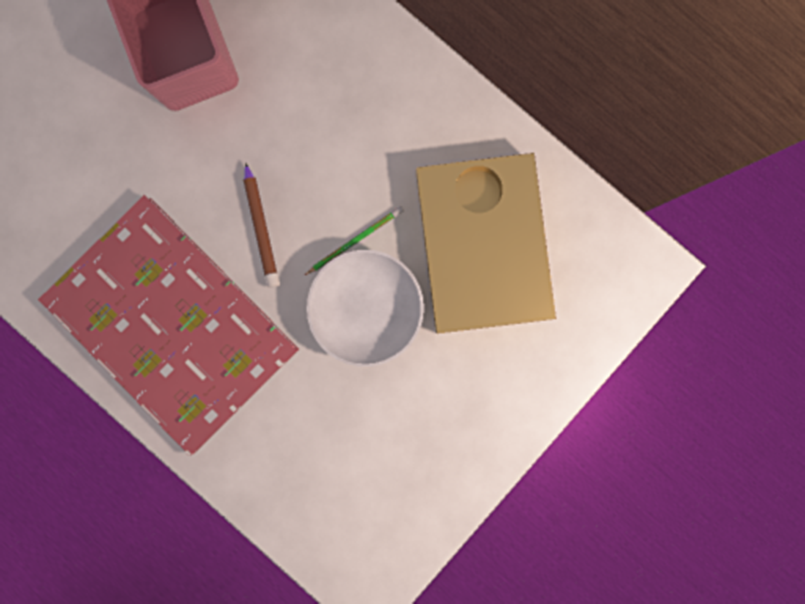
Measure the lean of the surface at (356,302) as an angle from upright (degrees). 90
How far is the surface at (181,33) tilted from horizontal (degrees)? 0
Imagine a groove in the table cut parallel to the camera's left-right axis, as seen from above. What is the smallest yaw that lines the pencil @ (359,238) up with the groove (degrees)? 34
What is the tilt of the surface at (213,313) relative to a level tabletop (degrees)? 0
